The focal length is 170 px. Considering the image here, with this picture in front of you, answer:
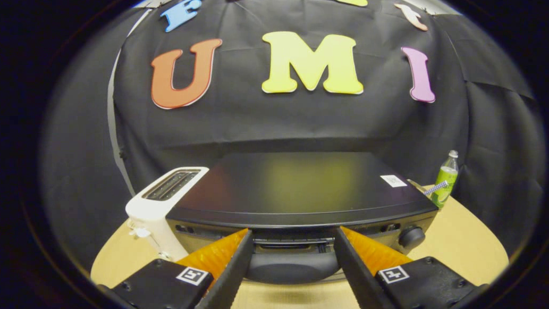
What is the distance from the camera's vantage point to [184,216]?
15.7cm

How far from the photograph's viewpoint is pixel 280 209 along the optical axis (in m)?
0.166

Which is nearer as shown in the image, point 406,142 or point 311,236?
point 311,236

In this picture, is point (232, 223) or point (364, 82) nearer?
point (232, 223)

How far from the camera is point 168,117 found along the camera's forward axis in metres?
0.542

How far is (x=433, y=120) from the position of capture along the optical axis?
49.9cm

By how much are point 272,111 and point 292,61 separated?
21.6 centimetres

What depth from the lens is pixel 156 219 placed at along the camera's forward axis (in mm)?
191

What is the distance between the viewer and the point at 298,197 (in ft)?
0.617

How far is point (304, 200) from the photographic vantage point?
0.593 feet

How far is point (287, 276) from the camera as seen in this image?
0.104m

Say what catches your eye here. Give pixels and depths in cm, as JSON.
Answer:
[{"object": "toaster oven", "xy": [301, 194], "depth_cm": 19.2}]

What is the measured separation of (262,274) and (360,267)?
0.257 feet

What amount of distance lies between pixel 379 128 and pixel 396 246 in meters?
0.493

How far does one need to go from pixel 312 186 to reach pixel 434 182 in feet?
2.704

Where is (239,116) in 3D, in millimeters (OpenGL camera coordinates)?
(-112, 141, -541)

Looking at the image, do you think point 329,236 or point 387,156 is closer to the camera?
point 329,236

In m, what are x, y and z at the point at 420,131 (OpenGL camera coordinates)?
(0.580, 0.126, -0.517)
